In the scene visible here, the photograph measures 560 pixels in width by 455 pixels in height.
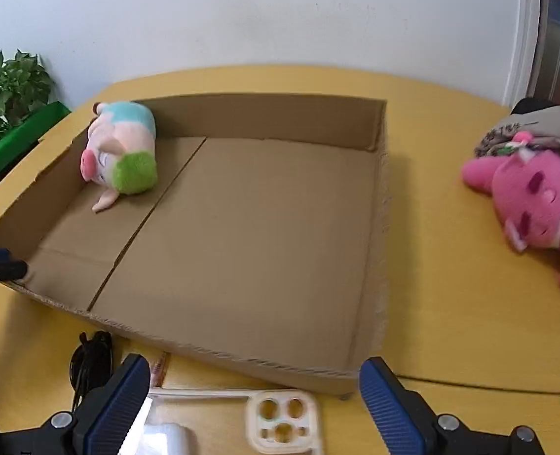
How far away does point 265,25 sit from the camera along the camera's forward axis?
2.388ft

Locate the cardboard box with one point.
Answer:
(369, 272)

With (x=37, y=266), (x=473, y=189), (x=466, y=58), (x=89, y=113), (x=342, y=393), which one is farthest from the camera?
(x=89, y=113)

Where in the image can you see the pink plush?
[547, 210]

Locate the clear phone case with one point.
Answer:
(230,440)

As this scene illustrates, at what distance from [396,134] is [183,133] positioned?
356mm

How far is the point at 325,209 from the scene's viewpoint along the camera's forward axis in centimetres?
33.8

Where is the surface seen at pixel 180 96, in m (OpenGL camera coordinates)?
(-0.147, 0.208, -0.425)

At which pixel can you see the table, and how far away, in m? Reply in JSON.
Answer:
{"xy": [448, 287], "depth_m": 0.265}

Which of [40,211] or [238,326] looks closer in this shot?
[238,326]

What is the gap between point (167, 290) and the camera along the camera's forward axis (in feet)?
0.895

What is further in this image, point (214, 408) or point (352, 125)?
point (352, 125)

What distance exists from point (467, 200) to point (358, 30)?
1.951 feet

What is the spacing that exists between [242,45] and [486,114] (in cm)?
68.6

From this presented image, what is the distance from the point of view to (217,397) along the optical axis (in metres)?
0.201

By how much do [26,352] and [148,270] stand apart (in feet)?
0.588

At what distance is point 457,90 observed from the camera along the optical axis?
0.696m

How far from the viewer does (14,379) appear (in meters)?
0.201

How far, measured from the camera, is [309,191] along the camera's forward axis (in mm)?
360

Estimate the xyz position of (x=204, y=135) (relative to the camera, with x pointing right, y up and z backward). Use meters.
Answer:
(-0.121, 0.153, -0.473)

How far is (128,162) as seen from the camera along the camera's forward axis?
1.104 ft
